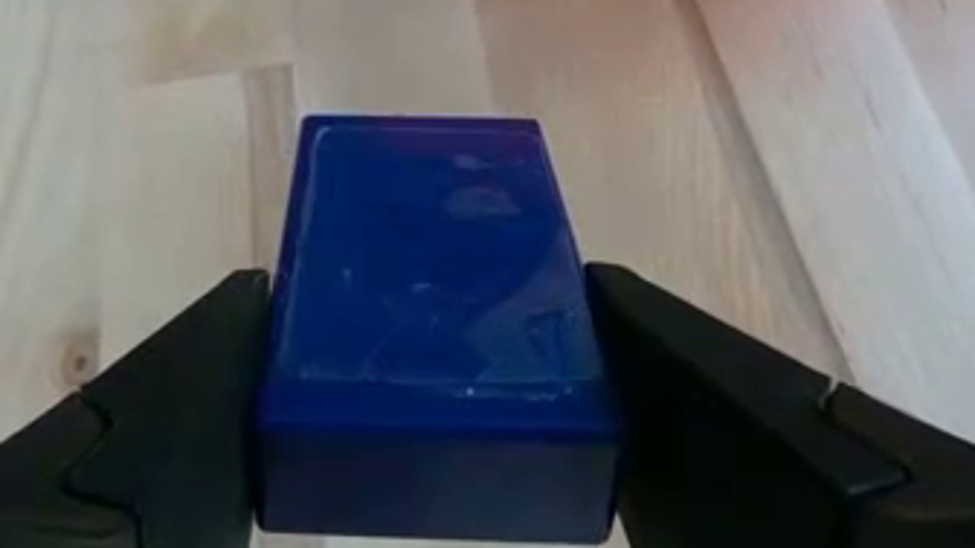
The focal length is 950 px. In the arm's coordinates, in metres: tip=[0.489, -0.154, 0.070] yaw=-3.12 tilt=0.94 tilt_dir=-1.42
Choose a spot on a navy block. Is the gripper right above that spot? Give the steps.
Navy block: at (436, 317)
Going straight down, the gripper lands at: (445, 318)
Gap right in the image: about 0.000 m
Gap up in the image: about -0.006 m
Image right, in the arm's axes = (cos(yaw), sin(yaw)) = (cos(-3.12), sin(-3.12)) = (-1.000, -0.022)
Image up, in the arm's axes = (-sin(yaw), cos(yaw)) = (0.022, -1.000)
Move = gap right * image right + gap up * image up = 0.000 * (-1.000, -0.022) + (-0.006) * (0.022, -1.000) = (0.000, 0.006) m
New position = tip + move = (0.489, -0.154) + (0.000, 0.006) = (0.489, -0.148) m
Distance to move = sqrt(0.000^2 + 0.006^2) = 0.006 m
Lined up (within 0.02 m)? 0.006 < 0.02, so yes
